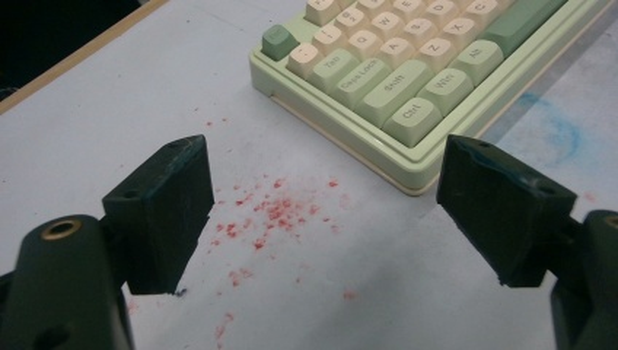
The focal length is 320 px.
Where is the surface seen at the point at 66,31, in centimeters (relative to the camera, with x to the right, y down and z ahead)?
(-104.4, -62.0, 134.8)

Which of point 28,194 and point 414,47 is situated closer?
point 414,47

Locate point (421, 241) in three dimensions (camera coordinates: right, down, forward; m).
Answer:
(0.050, 0.029, 0.141)

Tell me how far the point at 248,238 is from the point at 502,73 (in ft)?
0.495

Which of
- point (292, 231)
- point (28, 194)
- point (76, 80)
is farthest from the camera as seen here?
point (76, 80)

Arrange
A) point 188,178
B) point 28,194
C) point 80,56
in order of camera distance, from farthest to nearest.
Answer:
point 80,56
point 28,194
point 188,178

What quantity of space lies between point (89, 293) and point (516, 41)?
0.641ft

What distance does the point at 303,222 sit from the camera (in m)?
0.163

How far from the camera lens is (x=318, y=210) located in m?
0.165

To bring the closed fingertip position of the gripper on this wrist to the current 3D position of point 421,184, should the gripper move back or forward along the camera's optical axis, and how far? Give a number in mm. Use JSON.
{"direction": "forward", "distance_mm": 38}

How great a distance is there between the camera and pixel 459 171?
0.310 feet

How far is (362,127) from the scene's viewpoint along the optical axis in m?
0.156

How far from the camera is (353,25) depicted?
18.5 cm

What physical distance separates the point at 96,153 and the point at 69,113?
0.278ft

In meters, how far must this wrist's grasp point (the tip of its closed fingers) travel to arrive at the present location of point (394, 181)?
0.061

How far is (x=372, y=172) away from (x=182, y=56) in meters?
0.224

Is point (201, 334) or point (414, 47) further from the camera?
point (414, 47)

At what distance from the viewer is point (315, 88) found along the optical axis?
0.176 metres

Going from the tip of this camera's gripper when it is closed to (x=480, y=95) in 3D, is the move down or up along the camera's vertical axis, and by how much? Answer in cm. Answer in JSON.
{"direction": "up", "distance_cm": 3.3}

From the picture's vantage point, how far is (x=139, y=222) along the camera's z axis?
0.231ft

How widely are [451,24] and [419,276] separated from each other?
131mm

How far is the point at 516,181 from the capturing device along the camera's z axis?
0.075 meters

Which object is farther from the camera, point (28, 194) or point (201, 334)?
point (28, 194)

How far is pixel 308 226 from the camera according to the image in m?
0.161

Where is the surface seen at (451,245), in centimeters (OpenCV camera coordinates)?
(6.2, 3.0, 13.7)

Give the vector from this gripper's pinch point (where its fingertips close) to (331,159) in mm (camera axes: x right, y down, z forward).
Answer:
(8, -4, 72)

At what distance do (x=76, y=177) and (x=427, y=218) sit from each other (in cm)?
24.8
